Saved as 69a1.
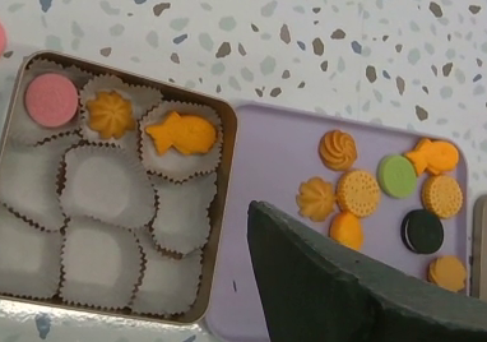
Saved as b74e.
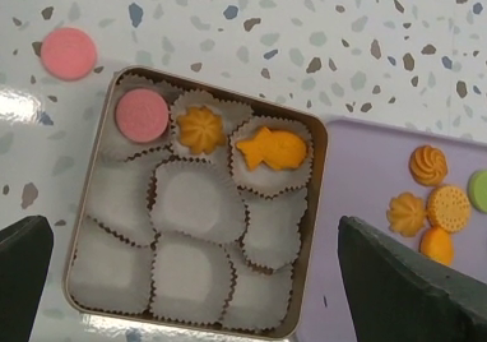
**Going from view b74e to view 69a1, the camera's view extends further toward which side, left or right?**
right

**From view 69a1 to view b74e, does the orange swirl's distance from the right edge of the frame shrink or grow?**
shrink

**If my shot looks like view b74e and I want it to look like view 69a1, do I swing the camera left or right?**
right

